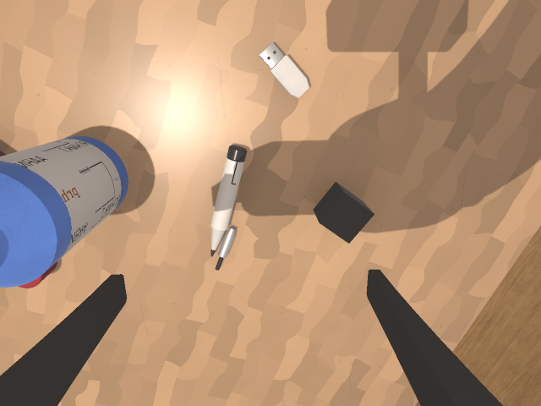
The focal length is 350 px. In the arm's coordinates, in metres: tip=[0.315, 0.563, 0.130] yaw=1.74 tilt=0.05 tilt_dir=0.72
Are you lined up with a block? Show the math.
Block: at (342, 212)
Spot straight below the gripper: (250, 199)
Gap right in the picture ≈ 0.067 m
Gap up in the picture ≈ -0.002 m
Picture right, in the arm's axes = (cos(yaw), sin(yaw)) = (cos(1.74), sin(1.74)) = (-0.168, 0.986)
Picture up, in the arm's axes = (-sin(yaw), cos(yaw)) = (-0.986, -0.168)
Move = gap right × picture right + gap up × picture up = 0.067 × (-0.168, 0.986) + (-0.002) × (-0.986, -0.168) = (-0.009, 0.066) m
Target = tip + move = (0.315, 0.563) + (-0.009, 0.066) = (0.306, 0.629) m
Length of the move = √((-0.009)² + 0.066²) = 0.067 m
Lined up (within 0.02 m)? 0.067 ≥ 0.02, so no
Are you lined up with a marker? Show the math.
Marker: at (226, 194)
Spot straight below the gripper: (250, 199)
Gap right in the picture ≈ -0.017 m
Gap up in the picture ≈ 0.009 m
Picture right, in the arm's axes = (cos(yaw), sin(yaw)) = (cos(1.74), sin(1.74)) = (-0.168, 0.986)
Picture up, in the arm's axes = (-sin(yaw), cos(yaw)) = (-0.986, -0.168)
Move = gap right × picture right + gap up × picture up = -0.017 × (-0.168, 0.986) + 0.009 × (-0.986, -0.168) = (-0.006, -0.018) m
Target = tip + move = (0.315, 0.563) + (-0.006, -0.018) = (0.309, 0.545) m
Length of the move = √((-0.006)² + (-0.018)²) = 0.019 m
Lined up (within 0.02 m)? 0.019 < 0.02, so yes
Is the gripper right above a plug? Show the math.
Plug: at (226, 245)
Spot straight below the gripper: (250, 199)
Gap right in the picture ≈ -0.020 m
Gap up in the picture ≈ -0.035 m
Picture right, in the arm's axes = (cos(yaw), sin(yaw)) = (cos(1.74), sin(1.74)) = (-0.168, 0.986)
Picture up, in the arm's axes = (-sin(yaw), cos(yaw)) = (-0.986, -0.168)
Move = gap right × picture right + gap up × picture up = -0.020 × (-0.168, 0.986) + (-0.035) × (-0.986, -0.168) = (0.038, -0.014) m
Target = tip + move = (0.315, 0.563) + (0.038, -0.014) = (0.353, 0.549) m
Length of the move = √(0.038² + (-0.014)²) = 0.040 m
Lined up (within 0.02 m)? 0.040 ≥ 0.02, so no
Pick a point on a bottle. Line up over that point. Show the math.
Bottle: at (54, 202)
Spot straight below the gripper: (250, 199)
Gap right in the picture ≈ -0.093 m
Gap up in the picture ≈ 0.031 m
Picture right, in the arm's axes = (cos(yaw), sin(yaw)) = (cos(1.74), sin(1.74)) = (-0.168, 0.986)
Picture up, in the arm's axes = (-sin(yaw), cos(yaw)) = (-0.986, -0.168)
Move = gap right × picture right + gap up × picture up = -0.093 × (-0.168, 0.986) + 0.031 × (-0.986, -0.168) = (-0.015, -0.097) m
Target = tip + move = (0.315, 0.563) + (-0.015, -0.097) = (0.300, 0.466) m
Length of the move = √((-0.015)² + (-0.097)²) = 0.098 m
Already lined up (within 0.02 m)? 0.098 ≥ 0.02, so no
